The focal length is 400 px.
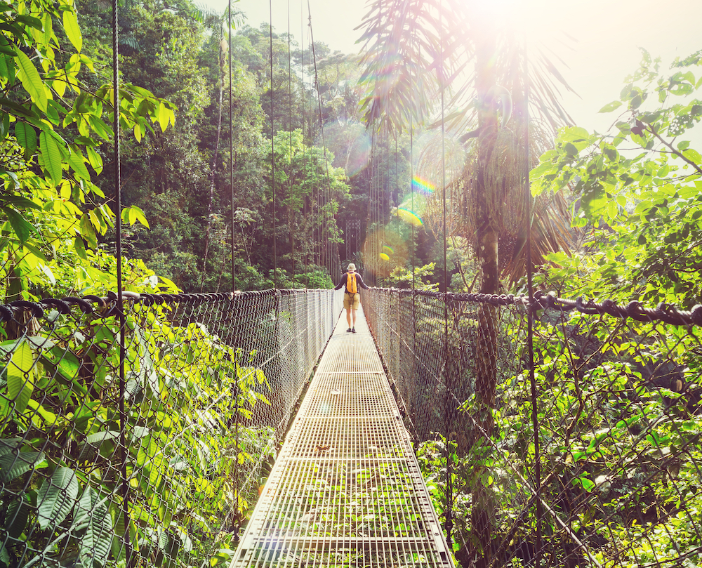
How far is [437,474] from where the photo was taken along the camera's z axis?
205cm

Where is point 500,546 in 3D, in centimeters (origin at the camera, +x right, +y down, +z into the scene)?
(40, 69, 105)

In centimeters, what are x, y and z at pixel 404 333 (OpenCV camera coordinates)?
(38, 36, 284)

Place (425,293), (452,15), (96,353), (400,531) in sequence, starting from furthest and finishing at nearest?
(452,15), (425,293), (400,531), (96,353)

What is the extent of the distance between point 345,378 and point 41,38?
9.85ft

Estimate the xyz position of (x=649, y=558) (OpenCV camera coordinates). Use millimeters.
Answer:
(671, 617, 893)

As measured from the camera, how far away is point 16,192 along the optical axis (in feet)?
3.84

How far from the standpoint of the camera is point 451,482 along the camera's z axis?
4.74 ft

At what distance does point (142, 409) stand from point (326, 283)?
16.4 meters

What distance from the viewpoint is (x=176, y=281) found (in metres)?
12.2

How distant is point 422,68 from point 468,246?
1.84m

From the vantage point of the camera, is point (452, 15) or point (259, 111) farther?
point (259, 111)

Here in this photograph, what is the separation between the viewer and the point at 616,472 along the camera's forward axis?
2.11ft

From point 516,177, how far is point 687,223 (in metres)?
2.13

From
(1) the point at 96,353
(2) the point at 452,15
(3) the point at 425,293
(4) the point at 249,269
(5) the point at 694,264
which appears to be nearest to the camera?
(1) the point at 96,353

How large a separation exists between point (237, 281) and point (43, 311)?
1512 cm

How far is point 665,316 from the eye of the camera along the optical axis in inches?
20.7

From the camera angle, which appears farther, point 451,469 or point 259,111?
point 259,111

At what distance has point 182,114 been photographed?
12.2 m

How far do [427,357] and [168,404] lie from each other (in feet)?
4.49

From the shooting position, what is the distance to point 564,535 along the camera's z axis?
0.83 metres

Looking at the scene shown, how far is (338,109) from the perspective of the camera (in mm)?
31000

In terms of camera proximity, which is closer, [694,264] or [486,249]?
[694,264]
